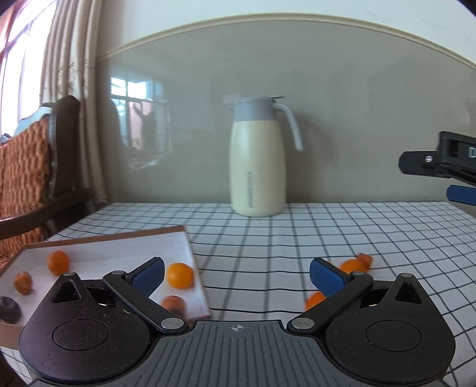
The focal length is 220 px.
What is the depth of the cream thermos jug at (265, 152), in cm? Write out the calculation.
Actual size ≈ 26.8 cm
Edges: (263, 216), (267, 96)
Size in pixels = sqrt((267 - 263)^2 + (216 - 96)^2) = 120 px
Distance from the camera = focal length * actual size / size in pixels = 220 * 26.8 / 120 = 49.1 cm
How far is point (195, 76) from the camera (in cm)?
56.2
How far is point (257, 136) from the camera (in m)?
0.459
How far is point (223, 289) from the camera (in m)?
0.270
